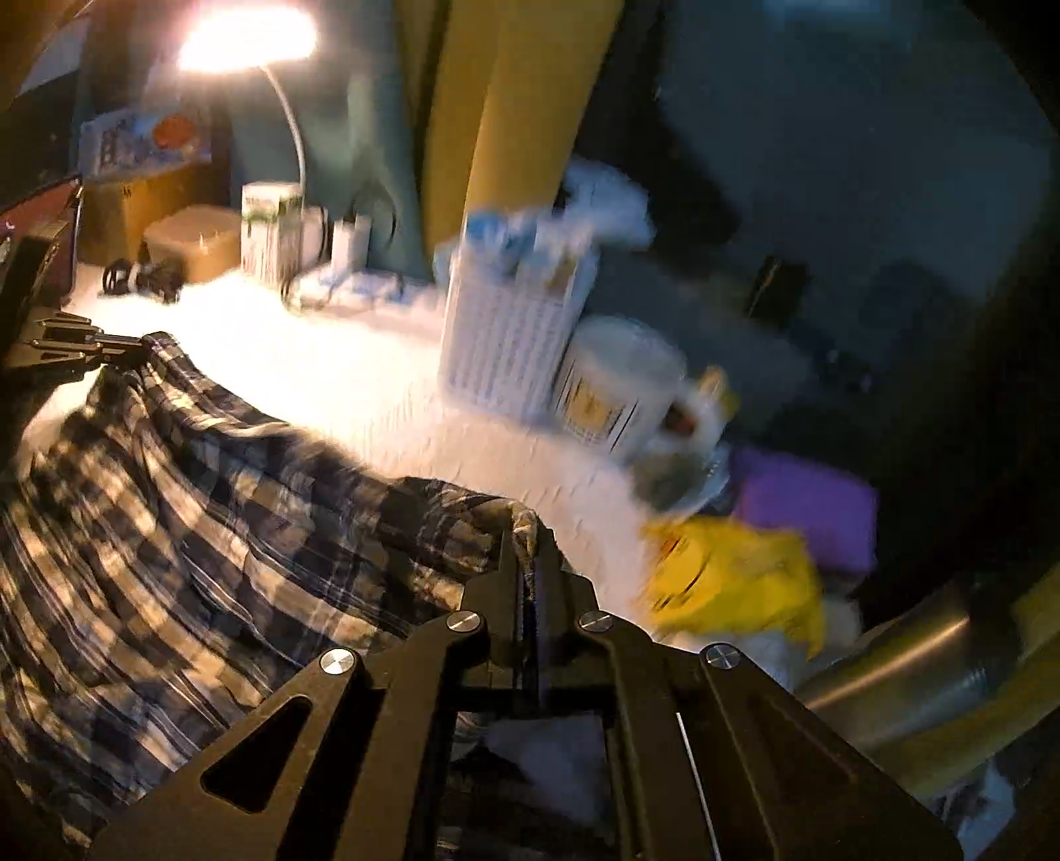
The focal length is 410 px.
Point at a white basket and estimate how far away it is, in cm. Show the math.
Position in the image: (505, 336)
Opposite edges: (445, 318), (570, 338)
Apparent span = √((570 − 445)² + (338 − 318)²) = 127 px
Actual span ≈ 9.6 cm
Distance = focal length × actual span / apparent span = 410 × 9.6 / 127 = 31.0 cm
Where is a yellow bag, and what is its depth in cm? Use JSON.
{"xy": [723, 575], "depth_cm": 20.4}
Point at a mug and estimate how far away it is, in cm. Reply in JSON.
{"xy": [620, 381], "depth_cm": 28.9}
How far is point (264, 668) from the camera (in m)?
0.143
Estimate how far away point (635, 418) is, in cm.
30.5
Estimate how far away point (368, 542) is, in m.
0.189
